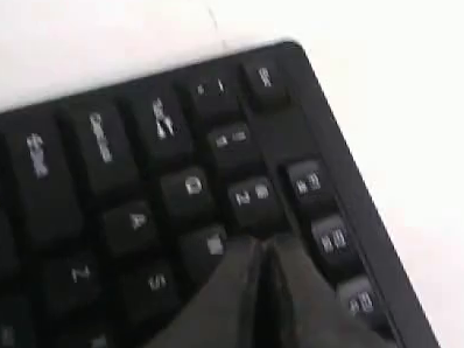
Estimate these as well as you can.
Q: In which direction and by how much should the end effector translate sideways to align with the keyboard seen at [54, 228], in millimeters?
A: 58 mm left
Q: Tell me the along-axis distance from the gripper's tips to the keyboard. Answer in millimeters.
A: 46 mm
